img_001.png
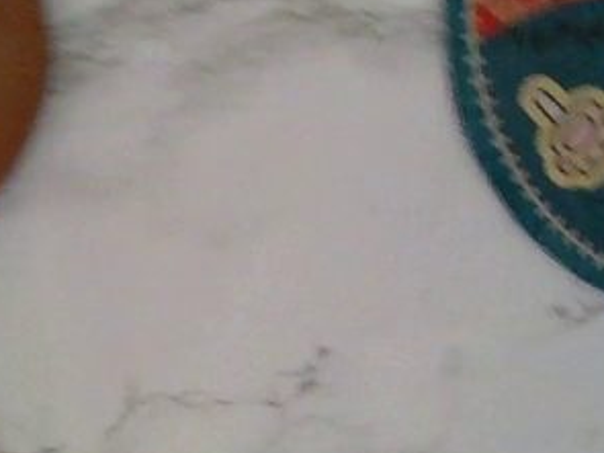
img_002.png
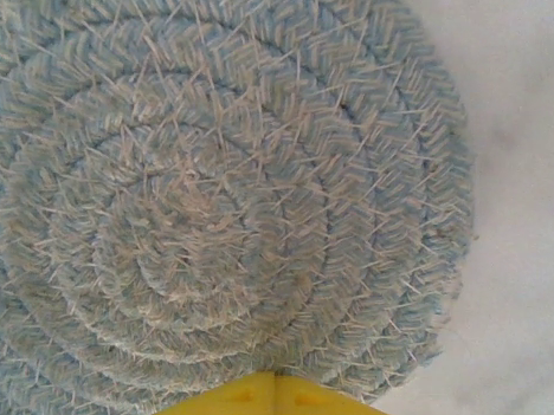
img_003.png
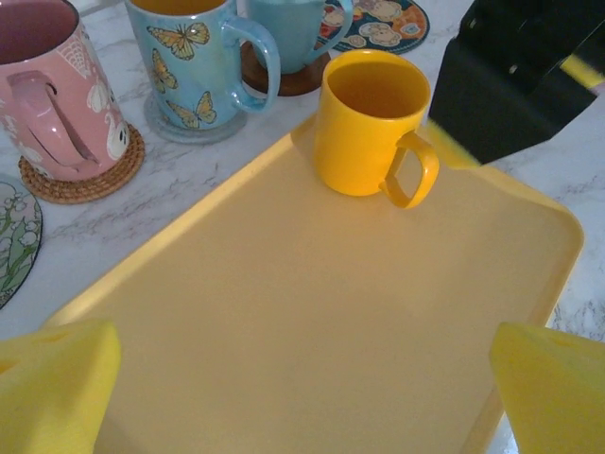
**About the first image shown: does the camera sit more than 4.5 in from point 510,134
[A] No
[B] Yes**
[B]

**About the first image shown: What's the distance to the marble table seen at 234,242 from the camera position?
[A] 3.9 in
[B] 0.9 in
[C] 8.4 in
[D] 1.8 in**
[C]

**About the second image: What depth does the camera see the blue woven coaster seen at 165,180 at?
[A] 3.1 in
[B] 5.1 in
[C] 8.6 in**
[A]

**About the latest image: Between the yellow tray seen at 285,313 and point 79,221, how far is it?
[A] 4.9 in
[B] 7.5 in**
[B]

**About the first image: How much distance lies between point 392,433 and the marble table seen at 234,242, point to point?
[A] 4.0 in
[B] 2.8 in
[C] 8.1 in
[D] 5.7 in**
[B]

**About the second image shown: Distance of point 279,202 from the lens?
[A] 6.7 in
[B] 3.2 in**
[B]

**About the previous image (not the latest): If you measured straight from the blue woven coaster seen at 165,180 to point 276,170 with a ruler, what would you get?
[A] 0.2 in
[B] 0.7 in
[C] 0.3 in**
[B]

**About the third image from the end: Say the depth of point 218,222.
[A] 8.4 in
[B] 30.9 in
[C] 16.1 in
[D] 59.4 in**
[A]

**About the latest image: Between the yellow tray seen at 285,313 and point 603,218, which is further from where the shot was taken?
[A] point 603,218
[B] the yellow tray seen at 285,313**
[A]

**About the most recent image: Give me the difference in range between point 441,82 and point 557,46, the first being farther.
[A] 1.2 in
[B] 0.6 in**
[A]

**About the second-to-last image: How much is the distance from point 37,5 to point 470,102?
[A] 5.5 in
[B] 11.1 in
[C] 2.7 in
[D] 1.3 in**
[C]

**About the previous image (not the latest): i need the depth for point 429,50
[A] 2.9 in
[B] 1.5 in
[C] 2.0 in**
[A]

